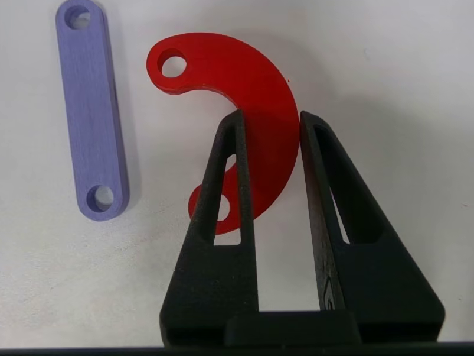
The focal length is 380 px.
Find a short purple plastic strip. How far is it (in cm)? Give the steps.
Location: (91, 108)
Edge pixels: (66, 112), (118, 105)
Size in the image = √((118 − 66)² + (112 − 105)²) = 52 px
Real size ≈ 2.0 cm
Distance from the camera = focal length × real size / size in the image = 380 × 2.0 / 52 = 14.6 cm
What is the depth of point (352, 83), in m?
0.150
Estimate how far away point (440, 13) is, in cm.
15.2
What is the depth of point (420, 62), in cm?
15.0
